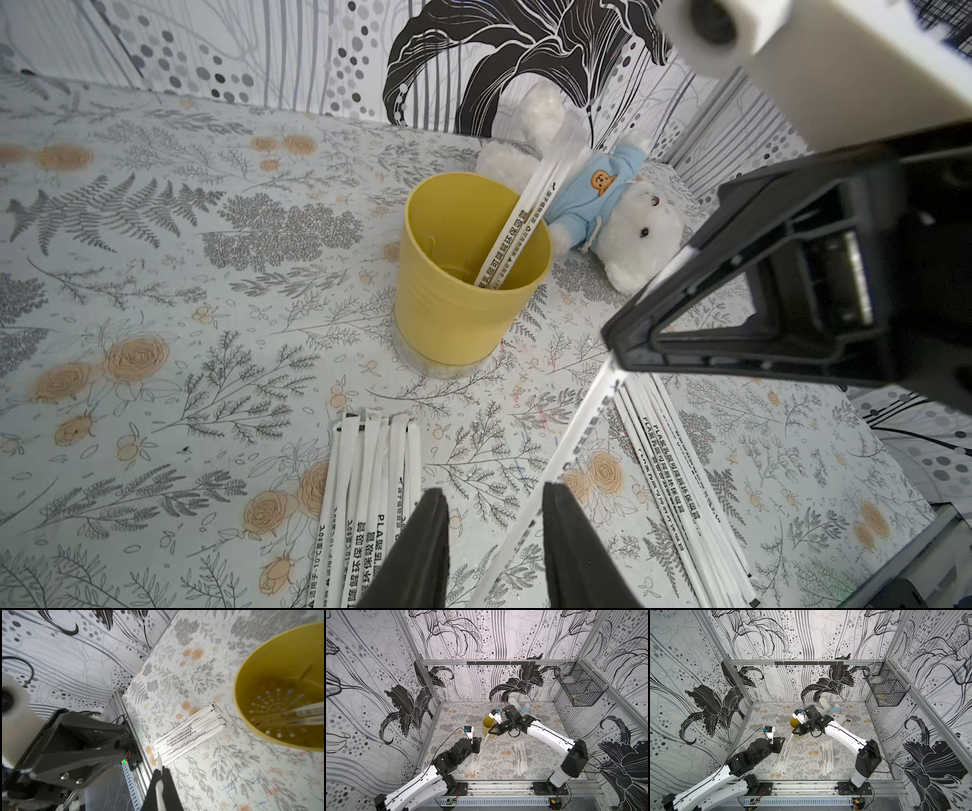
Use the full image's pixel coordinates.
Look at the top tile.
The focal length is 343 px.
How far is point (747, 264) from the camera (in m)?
0.109
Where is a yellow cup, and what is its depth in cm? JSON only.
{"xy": [464, 293], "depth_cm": 22.5}
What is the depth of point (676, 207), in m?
0.701
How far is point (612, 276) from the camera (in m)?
0.481
